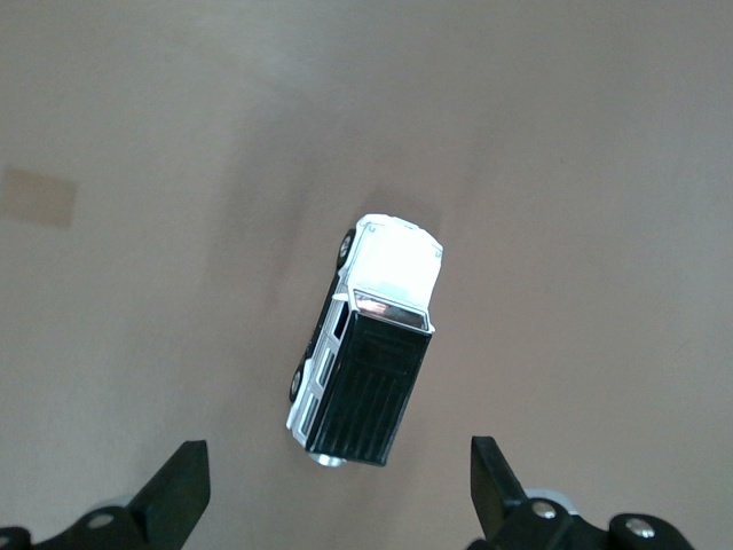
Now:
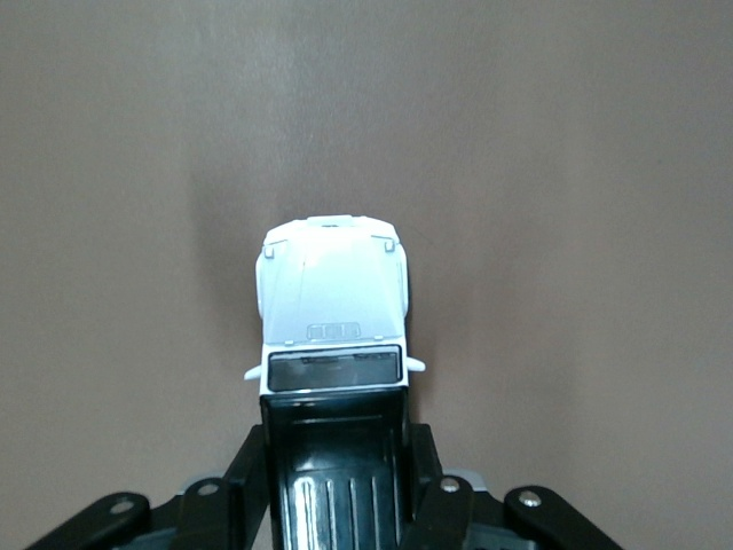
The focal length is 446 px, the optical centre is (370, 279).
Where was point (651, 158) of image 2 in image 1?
[555, 297]
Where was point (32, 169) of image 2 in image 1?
[188, 162]
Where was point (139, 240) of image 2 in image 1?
[244, 237]
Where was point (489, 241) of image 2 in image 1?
[458, 314]
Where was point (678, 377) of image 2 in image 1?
[529, 427]
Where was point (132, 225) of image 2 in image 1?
[243, 226]
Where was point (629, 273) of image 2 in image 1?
[524, 358]
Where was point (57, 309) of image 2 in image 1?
[164, 265]
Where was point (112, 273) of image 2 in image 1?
[216, 253]
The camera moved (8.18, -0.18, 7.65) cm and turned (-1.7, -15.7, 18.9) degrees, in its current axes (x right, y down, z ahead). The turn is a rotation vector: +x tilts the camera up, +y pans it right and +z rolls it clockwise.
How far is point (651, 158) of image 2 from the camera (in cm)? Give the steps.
In image 1: (555, 297)
Lens distortion: small
Without the rotation = (555, 297) rotated by (1.7, 15.7, -18.9) degrees = (712, 192)
Disparity in x = 712 - 651 = 61 px
Pixels from centre = 712 - 370 = 342 px
Depth = (focal length * move right - pixels from centre * move ahead) / disparity = (446 * 8.18 - 342 * 7.65) / 61 = (3648.28 - 2616.3) / 61 = 1031.98 / 61 = 16.9 cm
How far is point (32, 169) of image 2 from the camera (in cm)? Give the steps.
In image 1: (188, 162)
Lens distortion: small
Without the rotation = (188, 162) rotated by (1.7, 15.7, -18.9) degrees = (289, 199)
Disparity in x = 289 - 32 = 257 px
Pixels from centre = 289 - 370 = -81 px
Depth = (focal length * move right - pixels from centre * move ahead) / disparity = (446 * 8.18 - (-81) * 7.65) / 257 = (3648.28 - (-619.65)) / 257 = 4267.93 / 257 = 16.6 cm
